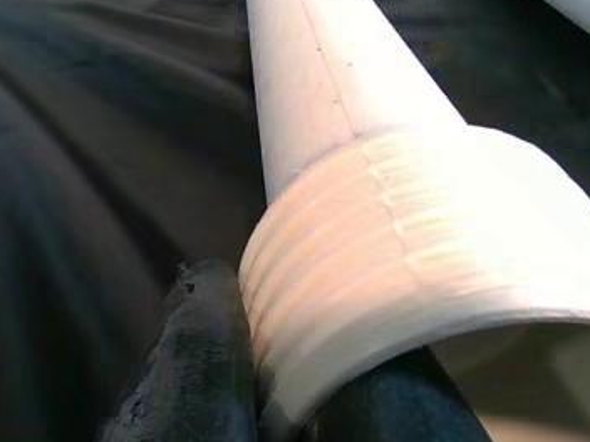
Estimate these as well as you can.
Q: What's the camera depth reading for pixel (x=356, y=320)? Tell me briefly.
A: It's roughly 6.2 cm from the lens.
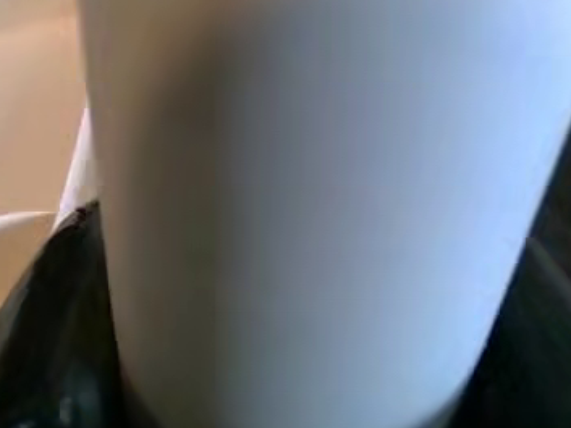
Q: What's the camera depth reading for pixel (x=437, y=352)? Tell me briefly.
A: It's roughly 5.9 cm from the lens.
